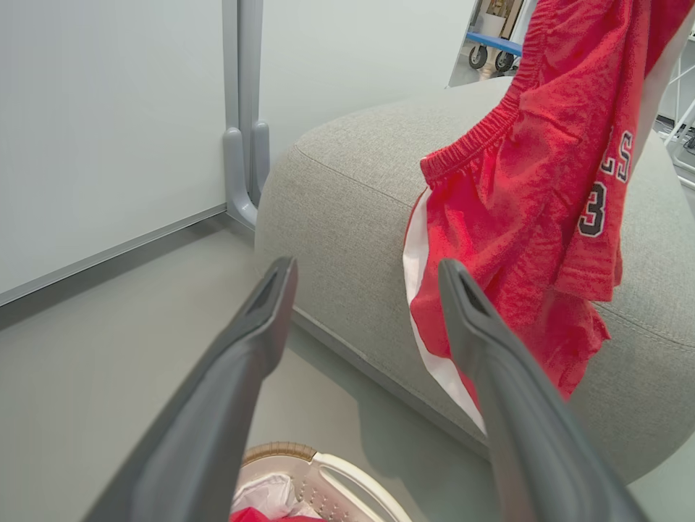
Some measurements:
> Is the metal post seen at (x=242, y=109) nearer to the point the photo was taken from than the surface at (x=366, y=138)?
no
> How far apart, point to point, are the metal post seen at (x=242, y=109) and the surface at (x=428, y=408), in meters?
0.563
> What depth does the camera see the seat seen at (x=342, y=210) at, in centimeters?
38.5
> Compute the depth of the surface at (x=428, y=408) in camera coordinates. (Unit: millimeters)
427
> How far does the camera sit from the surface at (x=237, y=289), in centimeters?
63.0
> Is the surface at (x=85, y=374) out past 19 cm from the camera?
yes
